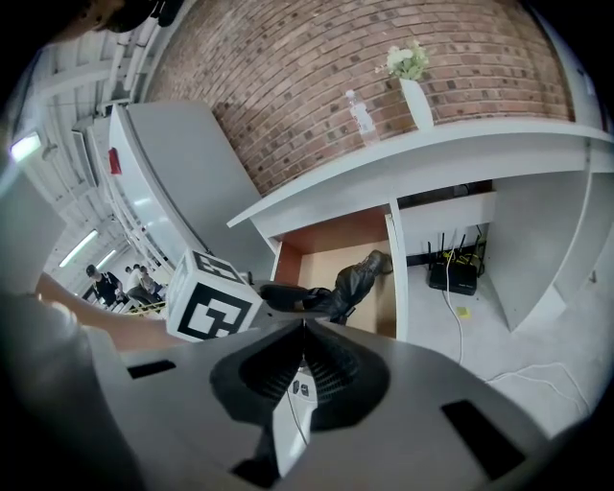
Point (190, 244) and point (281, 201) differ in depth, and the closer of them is point (281, 201).
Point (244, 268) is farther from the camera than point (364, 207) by 433 mm.
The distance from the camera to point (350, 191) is 222 mm.
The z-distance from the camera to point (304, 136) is 621 mm.
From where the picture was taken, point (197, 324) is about 97 mm away.
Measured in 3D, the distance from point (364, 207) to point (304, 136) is 628 mm.
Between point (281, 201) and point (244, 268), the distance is 497 mm.
